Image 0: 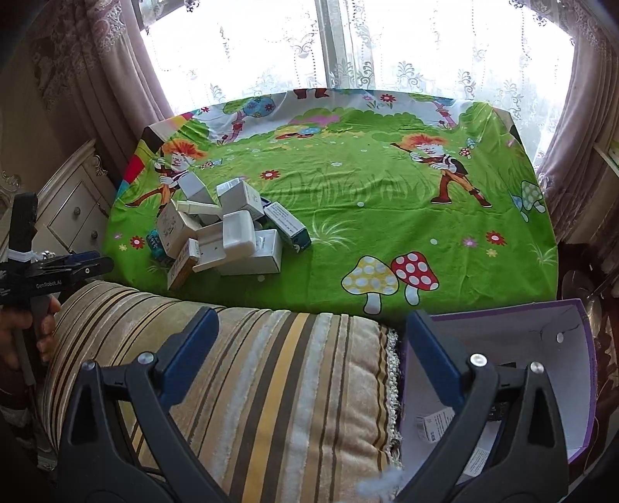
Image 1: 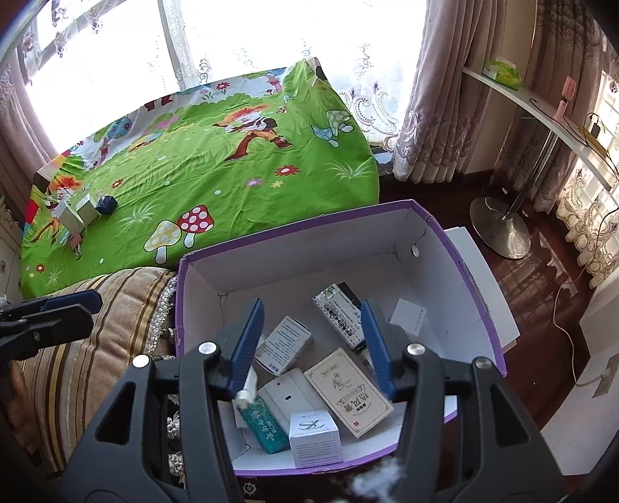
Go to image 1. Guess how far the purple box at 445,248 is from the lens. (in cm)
25.0
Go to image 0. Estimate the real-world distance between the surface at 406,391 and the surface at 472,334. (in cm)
12.6
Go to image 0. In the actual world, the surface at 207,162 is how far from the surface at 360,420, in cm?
58.4
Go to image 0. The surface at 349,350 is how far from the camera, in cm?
17.8
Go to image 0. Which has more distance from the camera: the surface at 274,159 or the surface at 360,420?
surface at 274,159
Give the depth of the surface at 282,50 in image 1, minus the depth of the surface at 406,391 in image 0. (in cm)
42.6
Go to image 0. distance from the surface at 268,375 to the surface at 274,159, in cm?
42.4
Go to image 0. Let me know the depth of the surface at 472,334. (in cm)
23.0
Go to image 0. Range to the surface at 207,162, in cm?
52.3
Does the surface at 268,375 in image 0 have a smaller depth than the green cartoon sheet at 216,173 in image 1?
yes
